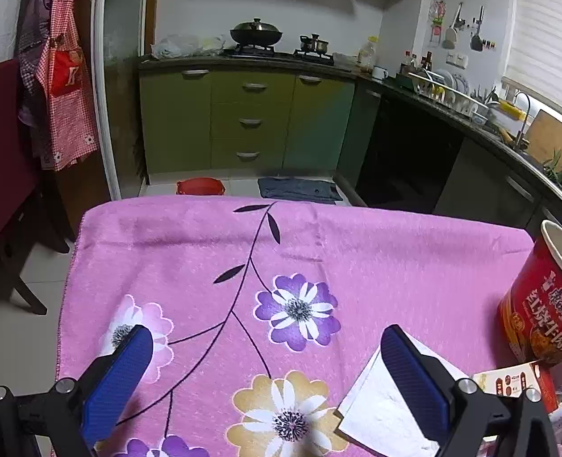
> Which has the lower depth value, the white paper or point (67, 173)? Reply in plain English.
The white paper is in front.
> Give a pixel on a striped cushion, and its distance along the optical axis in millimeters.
I'd need a view that shows the striped cushion, and this one doesn't.
> Where in the image do you see a pink floral tablecloth, and how far from the camera (in millimeters)?
(313, 245), 244mm
> Camera distance of point (55, 234)? No need to be exact. Reply in plain English.
Point (55, 234) sits about 1027mm away.
